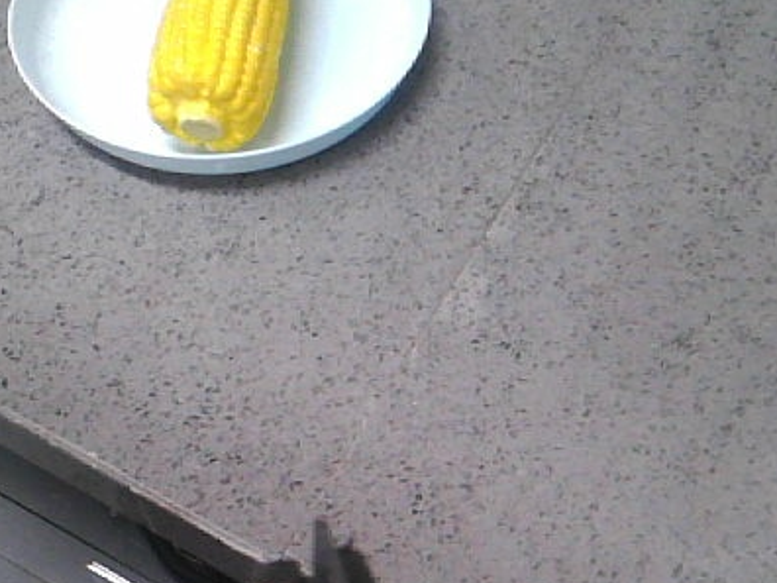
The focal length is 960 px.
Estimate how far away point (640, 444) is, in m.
0.332
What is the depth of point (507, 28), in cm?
44.2
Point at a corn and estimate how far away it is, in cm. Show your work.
Position in the image: (224, 20)
Opposite edges: (164, 19), (284, 39)
Size in the image = sqrt((284 - 164)**2 + (39 - 19)**2) = 122 px
Actual size ~ 4.9 cm
Distance from the camera = focal length * actual size / size in the image = 960 * 4.9 / 122 = 38.6 cm
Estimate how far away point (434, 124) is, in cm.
41.2
